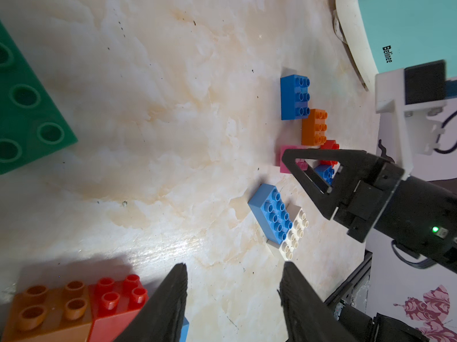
If the robot grabbed at the view's centre and missed the green brick at 8,118, on which side of the green brick at 8,118 did that attempt land, left or right? right
Suppose the green brick at 8,118 leans over sideways onto the orange brick at 313,126. Which side of the green brick at 8,118 should be propped, left or right, camera's view? right
